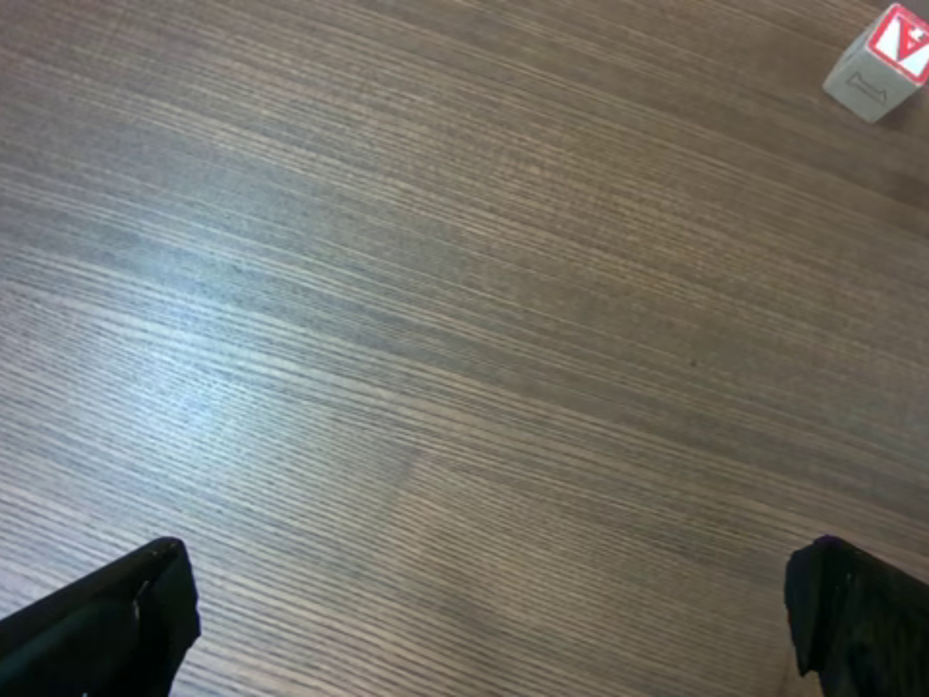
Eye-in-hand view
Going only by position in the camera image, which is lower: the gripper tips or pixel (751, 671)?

pixel (751, 671)

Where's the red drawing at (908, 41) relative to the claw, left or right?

right

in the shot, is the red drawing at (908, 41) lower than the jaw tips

no

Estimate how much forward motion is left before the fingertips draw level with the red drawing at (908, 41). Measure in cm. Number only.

22.5

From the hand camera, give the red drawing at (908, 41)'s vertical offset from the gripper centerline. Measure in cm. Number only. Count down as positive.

-7.4

